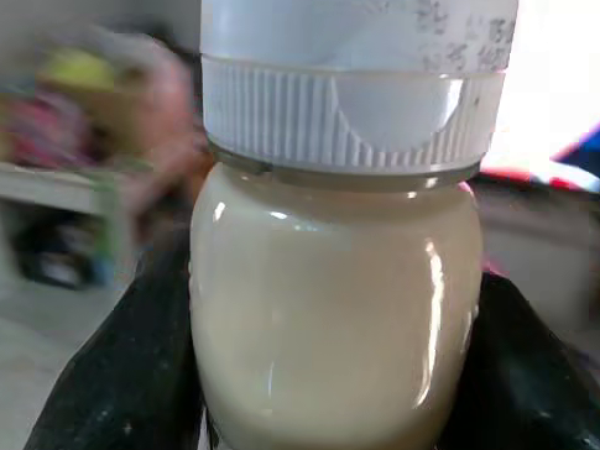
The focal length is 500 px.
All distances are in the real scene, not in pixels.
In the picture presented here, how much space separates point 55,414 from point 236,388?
20 millimetres

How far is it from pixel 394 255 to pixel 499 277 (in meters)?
0.024

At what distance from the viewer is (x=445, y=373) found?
6.4 centimetres

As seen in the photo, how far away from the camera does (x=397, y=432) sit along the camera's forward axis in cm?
6.1

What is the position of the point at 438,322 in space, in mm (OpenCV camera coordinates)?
(17, 12, 61)

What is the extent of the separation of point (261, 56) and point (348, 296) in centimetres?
2.9

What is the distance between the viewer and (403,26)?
0.182ft

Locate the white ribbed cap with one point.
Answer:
[356, 72]

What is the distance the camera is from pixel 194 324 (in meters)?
0.064

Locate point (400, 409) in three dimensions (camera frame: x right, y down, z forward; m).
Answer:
(0.012, 0.022, 0.061)

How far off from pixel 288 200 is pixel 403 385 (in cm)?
2.6

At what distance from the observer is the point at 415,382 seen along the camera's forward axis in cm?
6.1

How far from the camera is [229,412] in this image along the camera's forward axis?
6.2 cm

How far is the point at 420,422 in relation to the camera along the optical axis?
0.206ft

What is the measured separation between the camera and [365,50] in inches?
2.18
